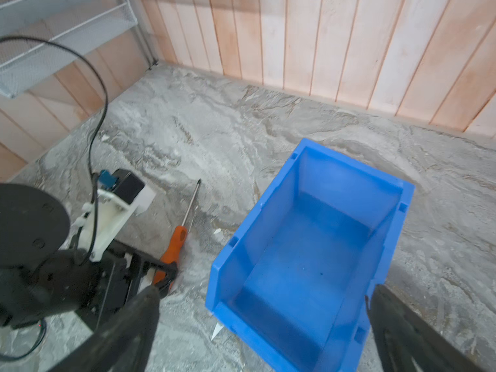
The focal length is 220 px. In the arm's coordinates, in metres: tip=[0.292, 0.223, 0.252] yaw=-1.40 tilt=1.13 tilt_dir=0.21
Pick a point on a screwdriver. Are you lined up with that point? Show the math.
Screwdriver: pixel (171, 256)
Where the gripper would land if lowered vertically: (281, 335)
Gap right in the image ≈ -0.157 m
Gap up in the image ≈ 0.093 m
Image right, in the arm's axes = (cos(yaw), sin(yaw)) = (cos(-1.40), sin(-1.40)) = (0.170, -0.985)
Image up, in the arm's axes = (-sin(yaw), cos(yaw)) = (0.985, 0.170)
Move = gap right × image right + gap up × image up = -0.157 × (0.170, -0.985) + 0.093 × (0.985, 0.170) = (0.065, 0.170) m
Goal = tip + move = (0.292, 0.223) + (0.065, 0.170) = (0.357, 0.393) m
Distance to move = √(0.065² + 0.170²) = 0.182 m
Lined up (within 0.02 m)? 0.182 ≥ 0.02, so no
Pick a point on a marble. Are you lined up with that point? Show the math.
Marble: pixel (489, 271)
Where the gripper would land if lowered vertically: (281, 335)
Gap right in the image ≈ 0.293 m
Gap up in the image ≈ 0.064 m
Image right, in the arm's axes = (cos(yaw), sin(yaw)) = (cos(-1.40), sin(-1.40)) = (0.170, -0.985)
Image up, in the arm's axes = (-sin(yaw), cos(yaw)) = (0.985, 0.170)
Move = gap right × image right + gap up × image up = 0.293 × (0.170, -0.985) + 0.064 × (0.985, 0.170) = (0.113, -0.278) m
Goal = tip + move = (0.292, 0.223) + (0.113, -0.278) = (0.405, -0.055) m
Distance to move = √(0.113² + (-0.278)²) = 0.300 m
Lined up (within 0.02 m)? 0.300 ≥ 0.02, so no
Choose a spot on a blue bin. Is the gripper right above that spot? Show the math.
Blue bin: pixel (305, 257)
Where the gripper would land if lowered vertically: (281, 335)
Gap right in the image ≈ 0.043 m
Gap up in the image ≈ 0.090 m
Image right, in the arm's axes = (cos(yaw), sin(yaw)) = (cos(-1.40), sin(-1.40)) = (0.170, -0.985)
Image up, in the arm's axes = (-sin(yaw), cos(yaw)) = (0.985, 0.170)
Move = gap right × image right + gap up × image up = 0.043 × (0.170, -0.985) + 0.090 × (0.985, 0.170) = (0.096, -0.027) m
Goal = tip + move = (0.292, 0.223) + (0.096, -0.027) = (0.388, 0.196) m
Distance to move = √(0.096² + (-0.027)²) = 0.100 m
Lined up (within 0.02 m)? 0.100 ≥ 0.02, so no
